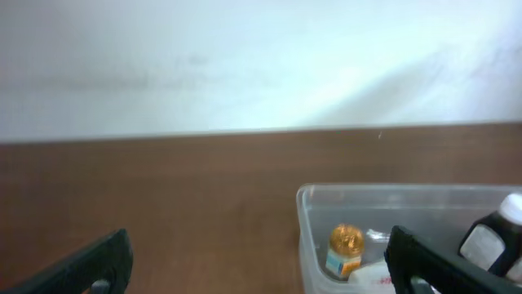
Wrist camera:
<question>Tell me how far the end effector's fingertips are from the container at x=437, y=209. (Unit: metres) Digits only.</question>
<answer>0.345</answer>
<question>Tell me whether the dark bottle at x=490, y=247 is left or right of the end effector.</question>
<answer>right</answer>
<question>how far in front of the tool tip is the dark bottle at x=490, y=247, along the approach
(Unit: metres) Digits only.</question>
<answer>0.161</answer>
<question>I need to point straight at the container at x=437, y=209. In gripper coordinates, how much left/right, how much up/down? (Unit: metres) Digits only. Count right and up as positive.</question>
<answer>[0.231, -0.153]</answer>
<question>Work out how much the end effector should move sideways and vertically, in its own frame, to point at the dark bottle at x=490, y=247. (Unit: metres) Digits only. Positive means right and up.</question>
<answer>[0.275, -0.175]</answer>
